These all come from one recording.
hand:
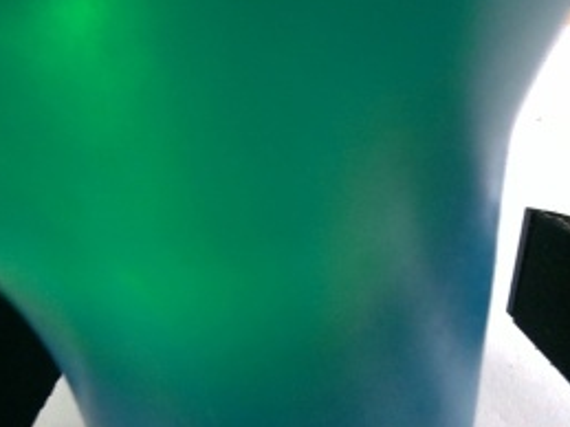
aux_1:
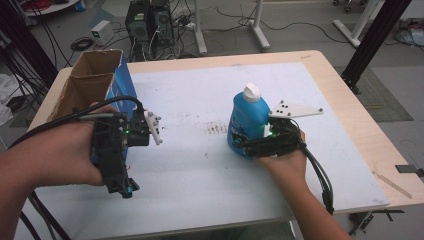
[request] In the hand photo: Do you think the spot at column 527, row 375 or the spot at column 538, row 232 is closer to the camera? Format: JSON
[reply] {"answer": "spot at column 538, row 232"}
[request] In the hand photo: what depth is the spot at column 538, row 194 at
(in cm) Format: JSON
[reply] {"answer_cm": 20.8}
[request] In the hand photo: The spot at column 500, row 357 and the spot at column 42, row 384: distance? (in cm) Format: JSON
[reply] {"answer_cm": 13.1}
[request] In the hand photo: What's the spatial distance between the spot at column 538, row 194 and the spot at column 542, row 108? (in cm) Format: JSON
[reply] {"answer_cm": 7.1}
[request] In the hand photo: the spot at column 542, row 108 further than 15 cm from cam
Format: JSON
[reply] {"answer": true}
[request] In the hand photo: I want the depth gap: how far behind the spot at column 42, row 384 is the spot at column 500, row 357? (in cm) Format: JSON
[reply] {"answer_cm": 7.2}
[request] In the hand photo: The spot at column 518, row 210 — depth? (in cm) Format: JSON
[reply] {"answer_cm": 20.2}
